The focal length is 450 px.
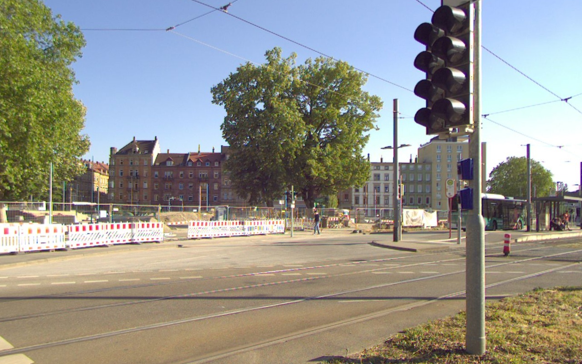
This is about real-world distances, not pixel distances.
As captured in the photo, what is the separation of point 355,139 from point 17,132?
39.2m

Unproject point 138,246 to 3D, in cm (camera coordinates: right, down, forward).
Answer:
(-685, 278, 1944)

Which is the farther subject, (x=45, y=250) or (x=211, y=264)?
(x=45, y=250)

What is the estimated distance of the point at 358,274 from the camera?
10.7m

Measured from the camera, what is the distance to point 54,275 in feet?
32.0

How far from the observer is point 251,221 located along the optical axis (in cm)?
3254

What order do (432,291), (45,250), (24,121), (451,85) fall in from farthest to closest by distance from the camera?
(24,121) > (45,250) > (432,291) > (451,85)

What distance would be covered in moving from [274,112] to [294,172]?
8485mm

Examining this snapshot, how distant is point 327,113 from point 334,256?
42.6 meters

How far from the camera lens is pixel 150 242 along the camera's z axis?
812 inches

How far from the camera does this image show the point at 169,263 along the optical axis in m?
12.1

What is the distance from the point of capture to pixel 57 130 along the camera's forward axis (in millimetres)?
31859

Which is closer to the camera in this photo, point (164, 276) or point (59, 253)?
point (164, 276)

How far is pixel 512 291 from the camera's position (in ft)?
25.8

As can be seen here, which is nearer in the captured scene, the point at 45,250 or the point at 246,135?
the point at 45,250

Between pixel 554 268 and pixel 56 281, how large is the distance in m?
12.6

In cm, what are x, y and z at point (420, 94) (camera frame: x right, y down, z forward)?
(128, -84, 472)

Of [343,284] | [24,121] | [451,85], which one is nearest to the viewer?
[451,85]

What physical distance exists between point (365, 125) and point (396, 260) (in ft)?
169

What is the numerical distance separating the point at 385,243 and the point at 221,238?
9.61 meters

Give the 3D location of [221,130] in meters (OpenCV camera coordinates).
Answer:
(-9.31, -6.53, 59.38)

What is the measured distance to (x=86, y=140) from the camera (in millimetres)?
40234

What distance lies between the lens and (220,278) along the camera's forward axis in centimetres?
959
